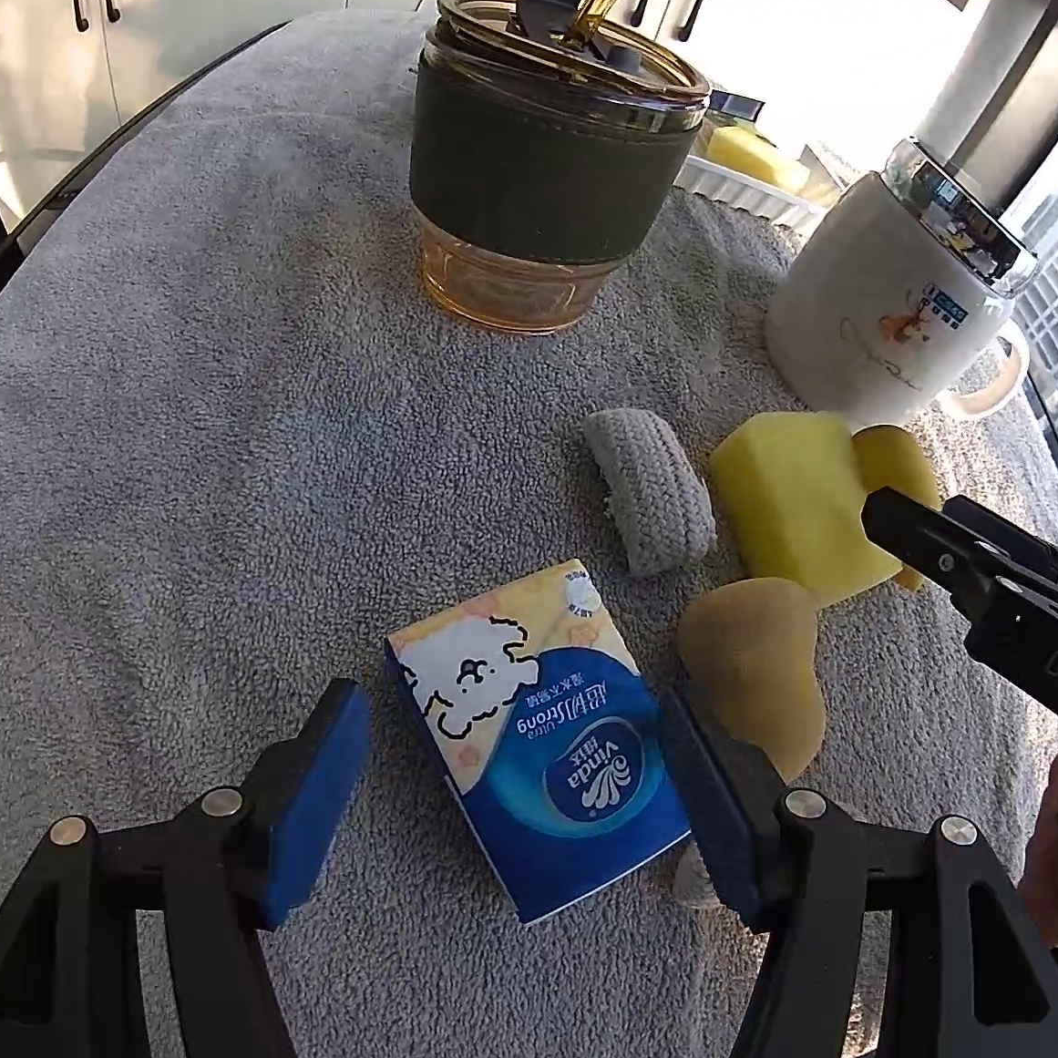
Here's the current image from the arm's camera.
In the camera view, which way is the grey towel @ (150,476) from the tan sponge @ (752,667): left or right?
Left
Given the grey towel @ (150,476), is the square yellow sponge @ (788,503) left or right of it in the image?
Right
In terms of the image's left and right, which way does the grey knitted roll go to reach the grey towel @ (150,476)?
Left
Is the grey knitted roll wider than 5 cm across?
No
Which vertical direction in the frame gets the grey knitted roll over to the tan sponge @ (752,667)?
Down
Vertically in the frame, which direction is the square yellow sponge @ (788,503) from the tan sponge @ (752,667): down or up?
Up
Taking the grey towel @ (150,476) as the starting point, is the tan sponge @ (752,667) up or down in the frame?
Down
